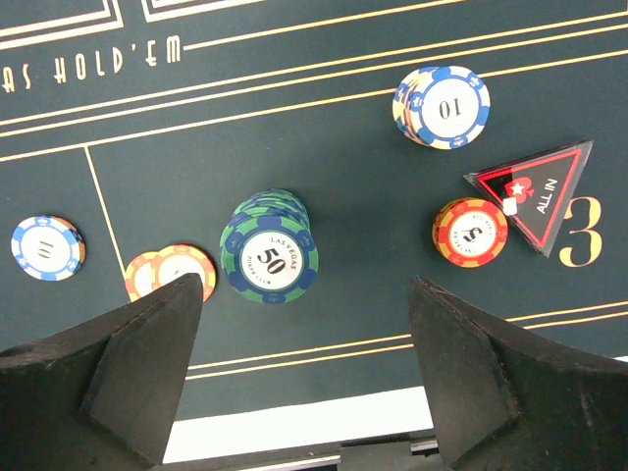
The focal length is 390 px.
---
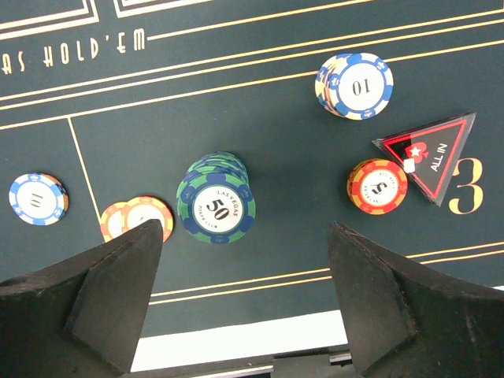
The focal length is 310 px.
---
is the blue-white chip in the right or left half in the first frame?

Left

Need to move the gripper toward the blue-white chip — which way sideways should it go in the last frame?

Left

